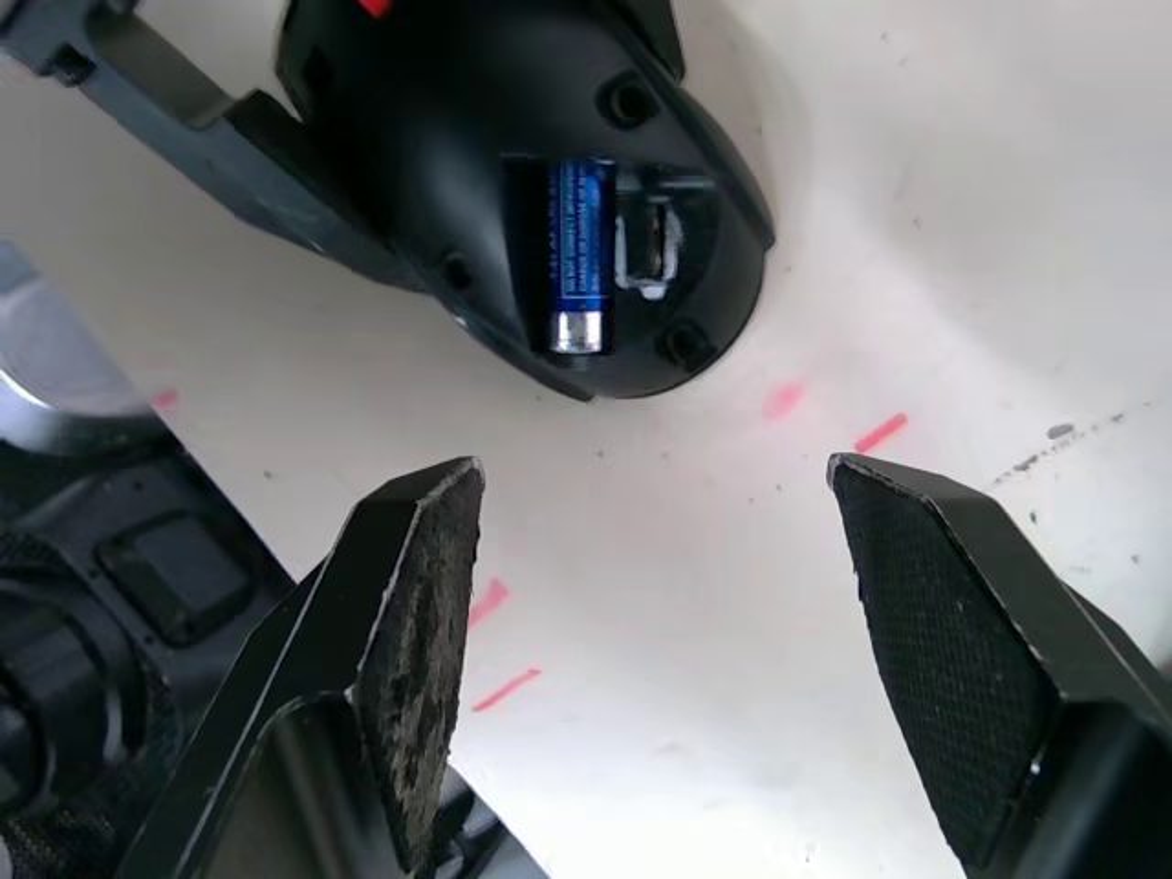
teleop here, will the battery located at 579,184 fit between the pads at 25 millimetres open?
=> Yes
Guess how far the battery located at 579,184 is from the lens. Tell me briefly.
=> The camera sees the battery located at 579,184 at a depth of 13.1 centimetres.
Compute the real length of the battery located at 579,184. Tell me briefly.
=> From one end to the other, the battery located at 579,184 is roughly 3.5 centimetres.
